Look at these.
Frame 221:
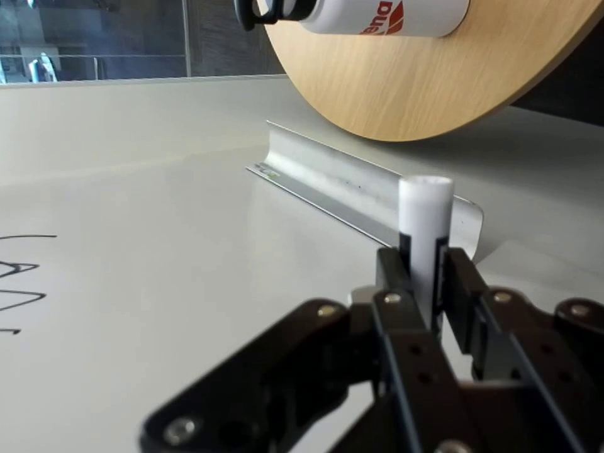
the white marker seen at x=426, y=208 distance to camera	0.154 metres.
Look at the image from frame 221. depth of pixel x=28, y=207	0.441 metres.
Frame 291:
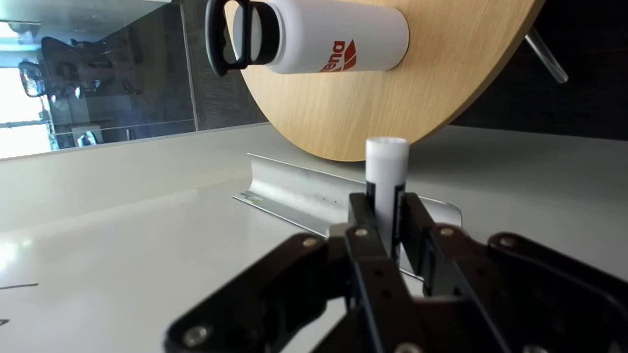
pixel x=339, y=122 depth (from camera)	0.648 metres.
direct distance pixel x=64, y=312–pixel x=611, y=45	1.149 metres.
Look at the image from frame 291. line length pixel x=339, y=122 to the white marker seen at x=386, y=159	0.499 metres.
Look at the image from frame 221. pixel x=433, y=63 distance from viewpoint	0.596 metres.
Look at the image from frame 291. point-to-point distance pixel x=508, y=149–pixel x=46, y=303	0.806 metres.
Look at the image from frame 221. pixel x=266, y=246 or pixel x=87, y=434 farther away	Pixel x=266, y=246.
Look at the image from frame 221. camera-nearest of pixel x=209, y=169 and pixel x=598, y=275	Pixel x=598, y=275.
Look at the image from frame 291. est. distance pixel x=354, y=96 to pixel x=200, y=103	2.249 metres.
